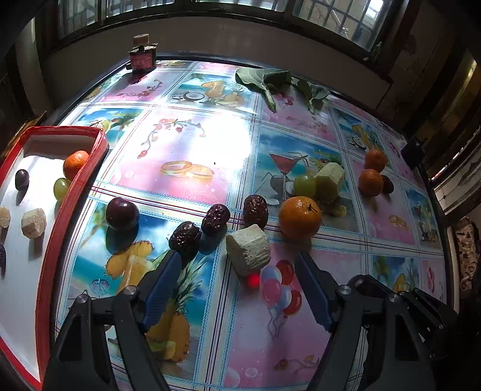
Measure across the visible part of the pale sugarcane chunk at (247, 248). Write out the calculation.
Actual size ≈ 3.1 cm
Edges: (241, 229), (256, 272)
Size in pixels = √((256 - 241)² + (272 - 229)²) = 46 px
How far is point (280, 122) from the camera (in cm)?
24.2
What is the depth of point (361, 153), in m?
0.252
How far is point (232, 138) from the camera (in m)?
0.207
